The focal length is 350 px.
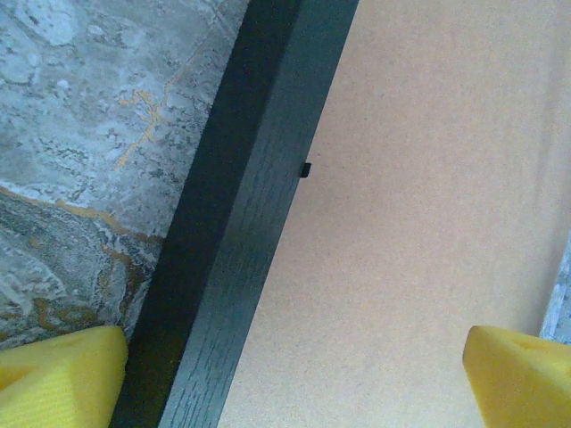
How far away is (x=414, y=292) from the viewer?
0.625ft

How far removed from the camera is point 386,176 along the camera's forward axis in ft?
0.511

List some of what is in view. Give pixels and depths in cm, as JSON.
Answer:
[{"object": "board", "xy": [428, 223], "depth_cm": 18.7}]

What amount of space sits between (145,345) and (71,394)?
0.78 inches

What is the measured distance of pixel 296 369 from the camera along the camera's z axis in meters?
0.137

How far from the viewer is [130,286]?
0.307 feet

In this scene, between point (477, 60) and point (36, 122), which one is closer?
point (36, 122)

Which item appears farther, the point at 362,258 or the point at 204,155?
the point at 362,258

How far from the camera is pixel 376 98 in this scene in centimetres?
14.2

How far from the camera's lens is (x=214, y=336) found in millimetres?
89

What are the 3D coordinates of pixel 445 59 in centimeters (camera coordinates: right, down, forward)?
(7.7, -7.7, 17.2)

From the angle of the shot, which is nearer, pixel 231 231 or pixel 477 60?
pixel 231 231

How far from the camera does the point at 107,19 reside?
0.077m

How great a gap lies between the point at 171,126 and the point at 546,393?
0.100 metres

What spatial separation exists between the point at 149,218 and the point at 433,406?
24.2 cm

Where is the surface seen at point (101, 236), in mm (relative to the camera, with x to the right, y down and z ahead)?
(-46, 5, 85)

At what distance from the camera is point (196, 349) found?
3.37 inches
